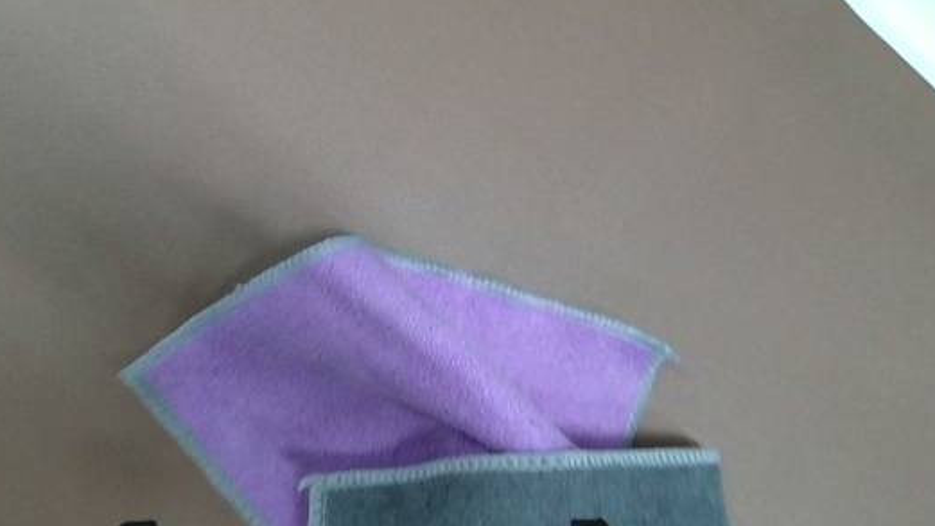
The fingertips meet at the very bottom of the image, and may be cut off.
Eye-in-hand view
Operator: how far are the fingertips from the towel at (426, 431)? I need it in inches. Round it. Don't use digits.
Robot: four inches
